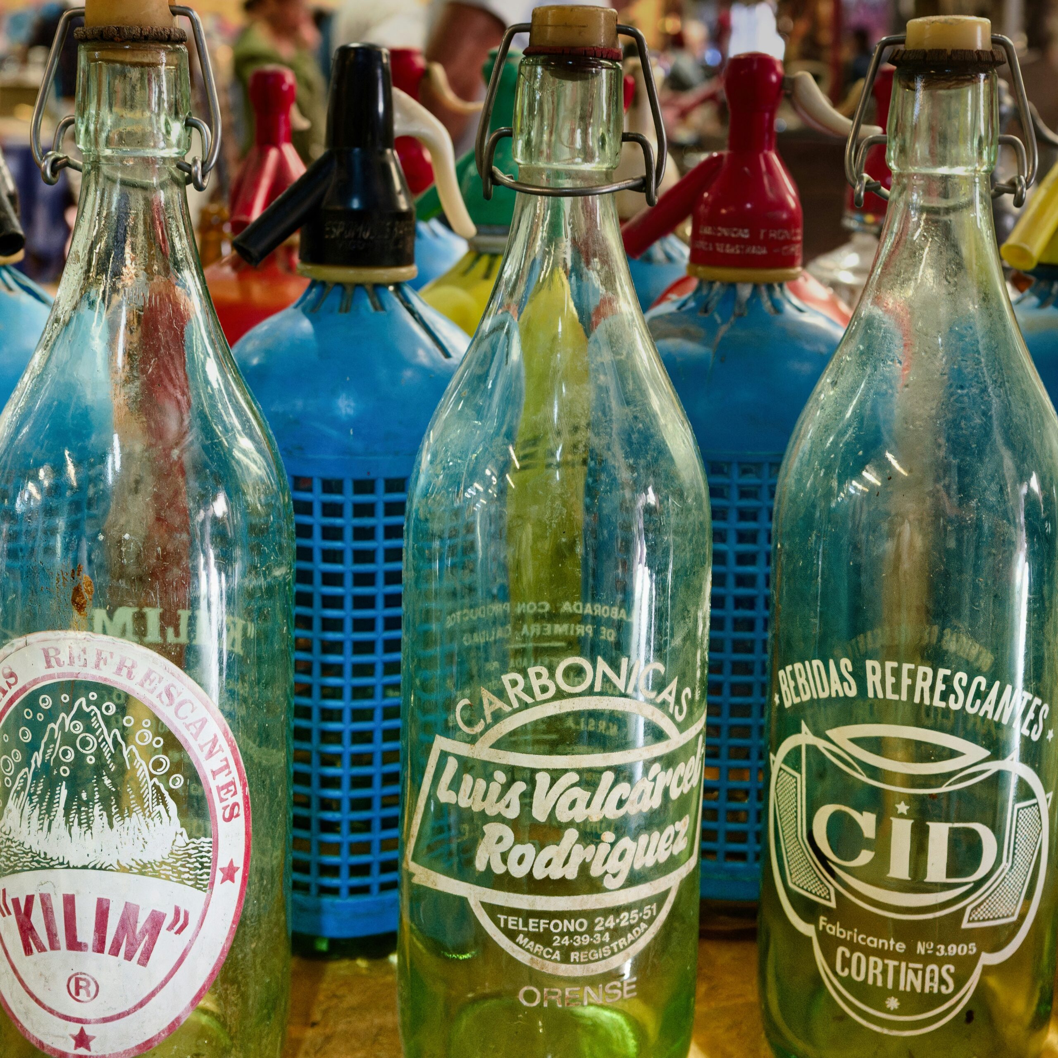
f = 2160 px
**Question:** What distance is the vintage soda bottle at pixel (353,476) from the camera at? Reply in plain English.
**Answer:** Measured from the camera, the vintage soda bottle at pixel (353,476) is 70.1 cm away.

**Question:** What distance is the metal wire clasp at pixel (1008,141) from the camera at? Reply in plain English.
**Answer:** Measured from the camera, the metal wire clasp at pixel (1008,141) is 65.5 cm away.

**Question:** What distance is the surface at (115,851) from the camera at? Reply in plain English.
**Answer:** Measured from the camera, the surface at (115,851) is 63.1 cm away.

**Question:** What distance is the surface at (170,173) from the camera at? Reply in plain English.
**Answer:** Measured from the camera, the surface at (170,173) is 63.1 cm away.

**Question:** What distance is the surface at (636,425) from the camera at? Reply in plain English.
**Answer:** Measured from the camera, the surface at (636,425) is 65.4 cm away.

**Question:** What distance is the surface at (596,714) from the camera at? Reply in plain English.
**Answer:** Measured from the camera, the surface at (596,714) is 64.2 cm away.

